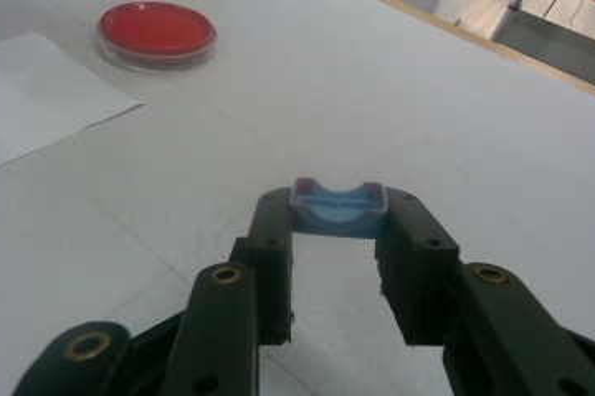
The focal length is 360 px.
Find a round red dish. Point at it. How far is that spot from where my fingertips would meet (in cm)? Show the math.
Where the fingertips would meet: pixel (331, 225), depth: about 11.2 cm
Round red dish: pixel (156, 35), depth: about 24.7 cm
Ahead = object depth - fingertip depth = 24.7 - 11.2 = 13.5 cm
Right of the fingertips: about -11.0 cm
Down from the fingertips: about -12.1 cm
Distance = sqrt(ahead^2 + right^2 + down^2) = sqrt(13.5^2 + (-11.0)^2 + (-12.1)^2) = 21.2 cm
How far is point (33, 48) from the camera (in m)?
0.232
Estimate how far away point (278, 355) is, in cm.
13.3
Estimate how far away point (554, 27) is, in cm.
136.2
